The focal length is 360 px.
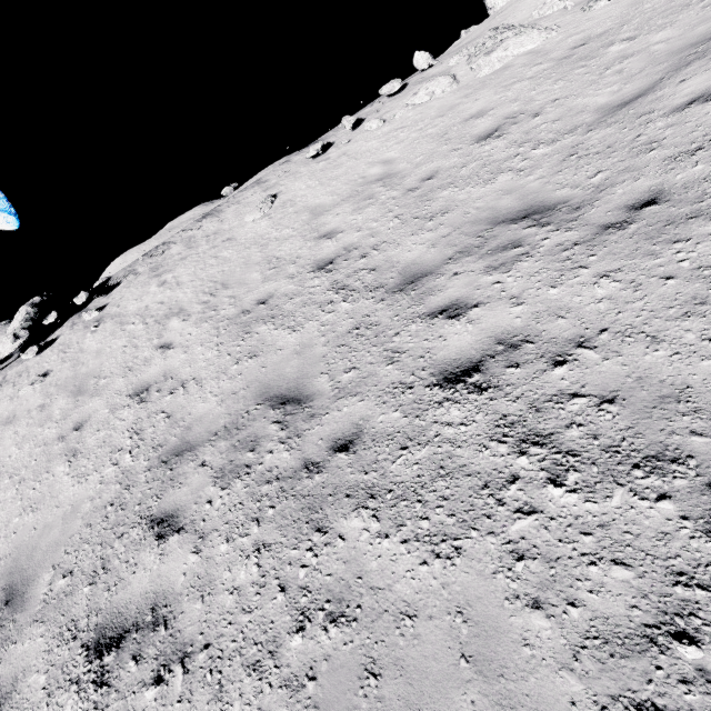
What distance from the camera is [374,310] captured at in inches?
205

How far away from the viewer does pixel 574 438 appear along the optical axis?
2553mm

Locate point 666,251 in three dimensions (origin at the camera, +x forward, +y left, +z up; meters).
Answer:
(3.25, -2.84, 0.95)

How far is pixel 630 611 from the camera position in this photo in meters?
1.81

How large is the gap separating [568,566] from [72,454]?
7.34m

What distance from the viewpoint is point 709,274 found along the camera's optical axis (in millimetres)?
2871

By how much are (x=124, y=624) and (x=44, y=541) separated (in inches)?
107

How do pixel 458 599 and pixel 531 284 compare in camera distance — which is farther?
pixel 531 284

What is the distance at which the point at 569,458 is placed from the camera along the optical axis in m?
2.48

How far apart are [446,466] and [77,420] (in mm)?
7185

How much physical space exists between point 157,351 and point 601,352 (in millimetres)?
7461

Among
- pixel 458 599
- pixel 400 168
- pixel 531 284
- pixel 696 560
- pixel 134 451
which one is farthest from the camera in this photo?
pixel 400 168

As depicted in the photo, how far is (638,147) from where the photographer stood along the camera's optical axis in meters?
4.54

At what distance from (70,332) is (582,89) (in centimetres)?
1320

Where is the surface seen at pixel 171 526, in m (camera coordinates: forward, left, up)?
(3.96, 2.05, -1.90)

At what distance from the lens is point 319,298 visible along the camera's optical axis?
621 centimetres

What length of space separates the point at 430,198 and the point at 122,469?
6.89 m

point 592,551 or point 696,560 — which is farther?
point 592,551

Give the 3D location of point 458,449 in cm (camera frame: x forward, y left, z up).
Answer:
(297, -86, -78)

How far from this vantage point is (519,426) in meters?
2.83

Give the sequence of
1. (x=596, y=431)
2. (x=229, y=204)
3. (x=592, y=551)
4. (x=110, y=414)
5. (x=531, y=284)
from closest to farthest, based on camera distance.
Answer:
(x=592, y=551)
(x=596, y=431)
(x=531, y=284)
(x=110, y=414)
(x=229, y=204)

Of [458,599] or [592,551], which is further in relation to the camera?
[458,599]

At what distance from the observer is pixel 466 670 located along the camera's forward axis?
77.3 inches
